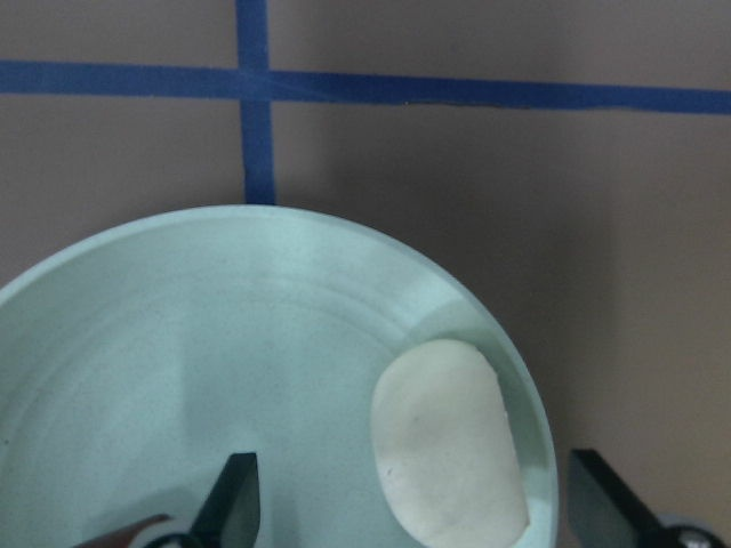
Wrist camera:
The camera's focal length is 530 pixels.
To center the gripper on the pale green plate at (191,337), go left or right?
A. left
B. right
A. left
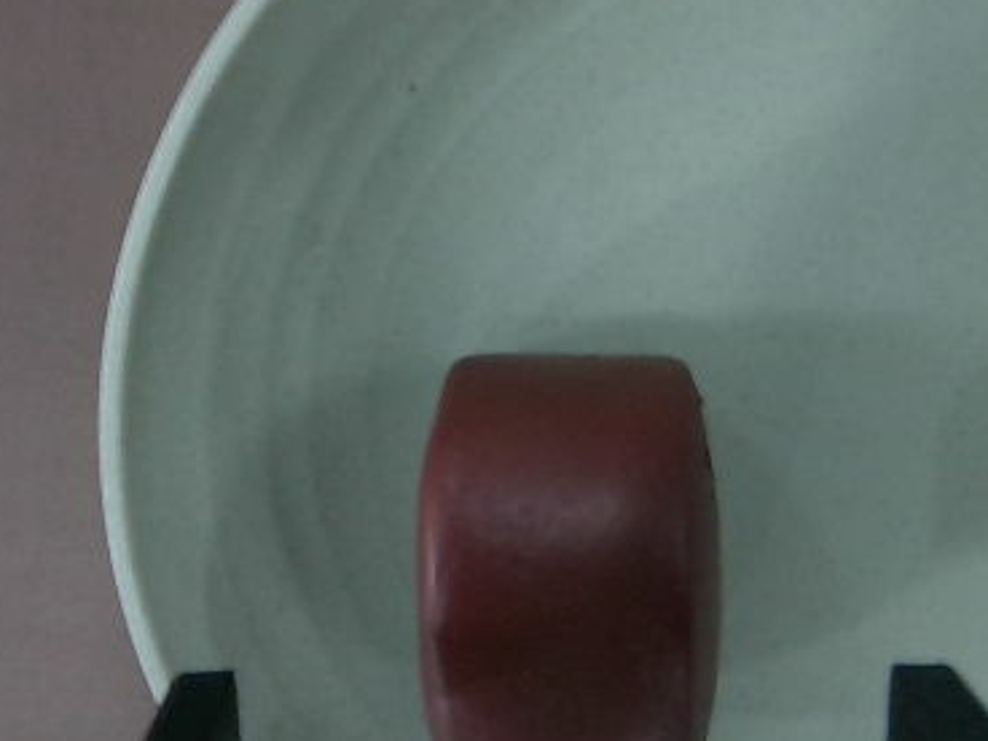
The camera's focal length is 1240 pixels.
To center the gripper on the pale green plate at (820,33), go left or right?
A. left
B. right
B. right
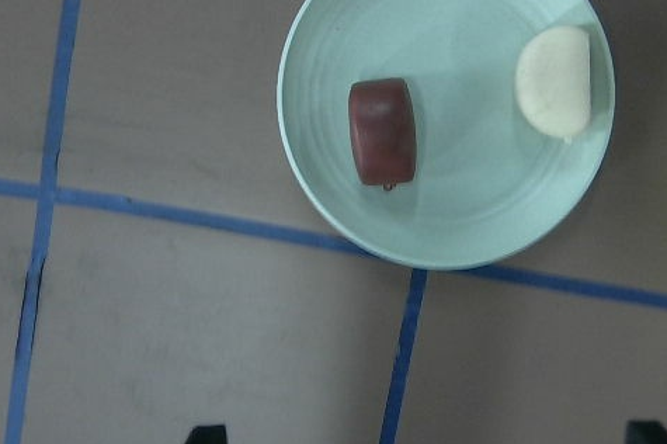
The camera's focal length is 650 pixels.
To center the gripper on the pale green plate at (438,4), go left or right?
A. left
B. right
B. right
